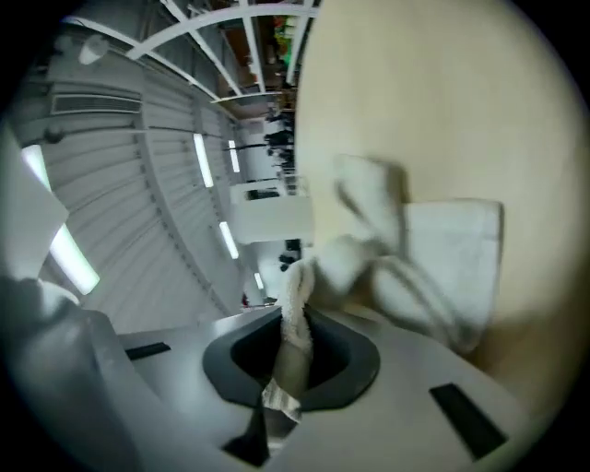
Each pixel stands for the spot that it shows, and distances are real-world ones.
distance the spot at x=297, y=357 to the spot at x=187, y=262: 3.10 meters.
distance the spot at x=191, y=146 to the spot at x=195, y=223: 1.82 meters.
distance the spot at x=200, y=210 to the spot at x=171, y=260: 1.44 meters.
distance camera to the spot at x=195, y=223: 2.67 meters.
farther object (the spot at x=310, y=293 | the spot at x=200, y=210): The spot at x=200, y=210.
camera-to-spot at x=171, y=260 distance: 1.88 meters.
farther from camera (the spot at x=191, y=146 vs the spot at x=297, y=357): The spot at x=191, y=146.
